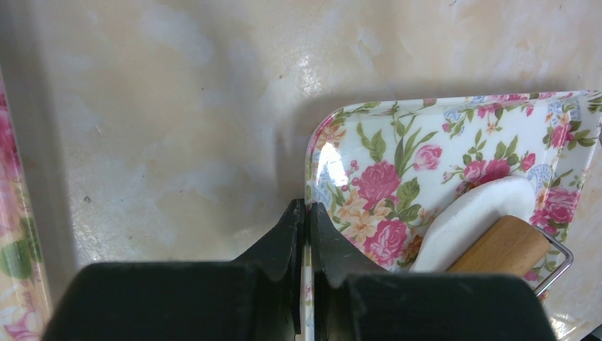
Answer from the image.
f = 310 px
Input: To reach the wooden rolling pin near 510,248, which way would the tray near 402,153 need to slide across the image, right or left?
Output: right
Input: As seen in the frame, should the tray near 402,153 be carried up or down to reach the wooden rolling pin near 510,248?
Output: down
